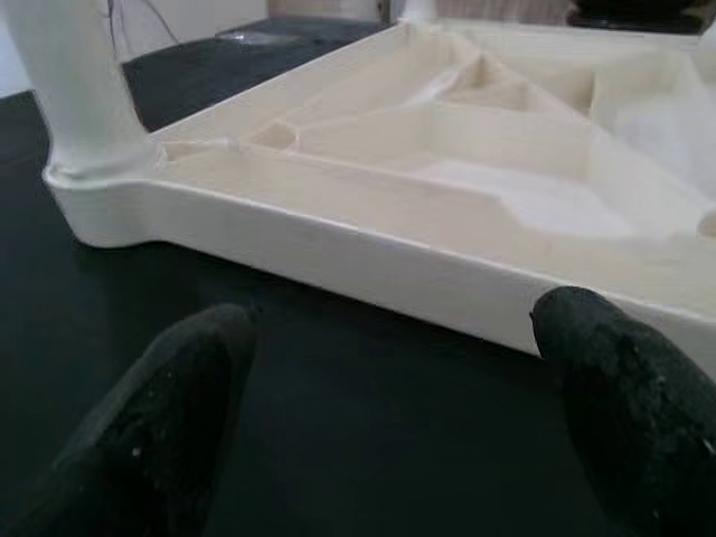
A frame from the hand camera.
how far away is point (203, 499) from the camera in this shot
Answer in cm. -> Point (203, 499) sits about 6.9cm away.
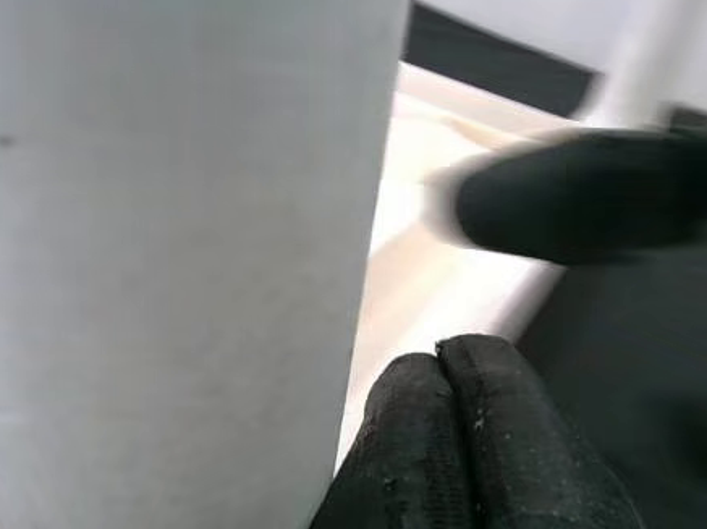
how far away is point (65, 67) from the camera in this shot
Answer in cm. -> Point (65, 67) sits about 5.5cm away.
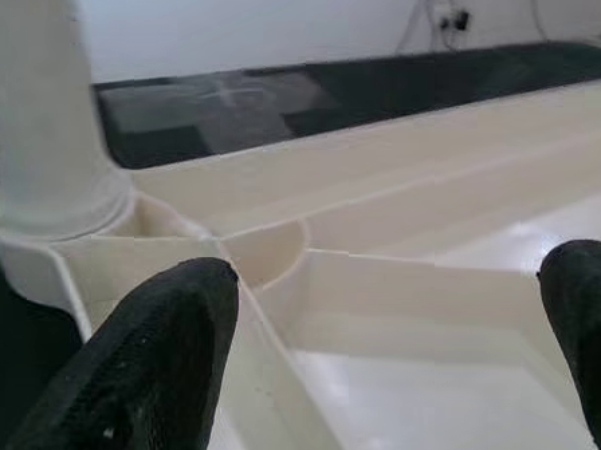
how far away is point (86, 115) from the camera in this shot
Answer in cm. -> Point (86, 115) sits about 20.1cm away.
